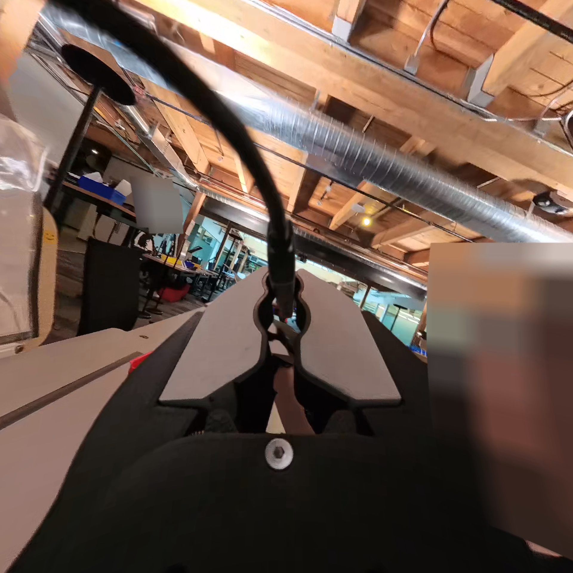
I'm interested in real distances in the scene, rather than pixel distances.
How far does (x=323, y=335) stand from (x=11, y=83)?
6.01 m

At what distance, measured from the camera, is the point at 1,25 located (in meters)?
1.83

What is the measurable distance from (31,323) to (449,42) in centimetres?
311.8

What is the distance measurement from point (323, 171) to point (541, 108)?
198.0cm

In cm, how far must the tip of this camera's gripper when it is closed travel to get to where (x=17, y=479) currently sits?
46.5

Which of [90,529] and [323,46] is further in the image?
[323,46]

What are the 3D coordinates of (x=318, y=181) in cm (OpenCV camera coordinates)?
(66.4, -218.3, 497.4)

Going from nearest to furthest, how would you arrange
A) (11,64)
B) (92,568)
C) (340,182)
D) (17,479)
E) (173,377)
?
(92,568)
(173,377)
(17,479)
(11,64)
(340,182)

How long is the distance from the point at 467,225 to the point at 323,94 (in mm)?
2177

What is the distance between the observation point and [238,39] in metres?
2.04

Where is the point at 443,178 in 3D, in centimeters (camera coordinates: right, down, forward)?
(162.2, -111.3, 248.6)

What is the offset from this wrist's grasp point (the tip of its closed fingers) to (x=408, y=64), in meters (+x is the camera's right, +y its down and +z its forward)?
(0.993, -1.801, 1.818)

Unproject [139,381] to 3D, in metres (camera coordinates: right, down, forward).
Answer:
(-0.042, 0.027, 0.068)

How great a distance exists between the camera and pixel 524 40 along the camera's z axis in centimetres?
164.1

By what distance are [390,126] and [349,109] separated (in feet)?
1.81

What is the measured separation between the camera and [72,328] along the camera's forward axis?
7.353ft

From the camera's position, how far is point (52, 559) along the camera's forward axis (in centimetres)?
3.9

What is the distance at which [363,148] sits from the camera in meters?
2.41

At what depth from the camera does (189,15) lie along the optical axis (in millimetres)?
2004

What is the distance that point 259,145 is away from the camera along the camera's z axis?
3978 mm

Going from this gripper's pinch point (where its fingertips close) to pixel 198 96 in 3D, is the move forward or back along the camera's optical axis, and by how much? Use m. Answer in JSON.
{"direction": "back", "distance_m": 0.091}

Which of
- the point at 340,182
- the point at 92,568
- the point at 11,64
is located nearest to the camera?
the point at 92,568

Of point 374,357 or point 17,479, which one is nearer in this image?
point 374,357

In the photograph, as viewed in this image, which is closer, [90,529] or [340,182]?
[90,529]

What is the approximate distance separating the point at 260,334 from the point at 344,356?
0.03m

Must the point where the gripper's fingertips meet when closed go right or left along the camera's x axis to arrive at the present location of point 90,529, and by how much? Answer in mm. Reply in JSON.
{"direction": "left", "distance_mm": 33}

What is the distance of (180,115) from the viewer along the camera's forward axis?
4.39m
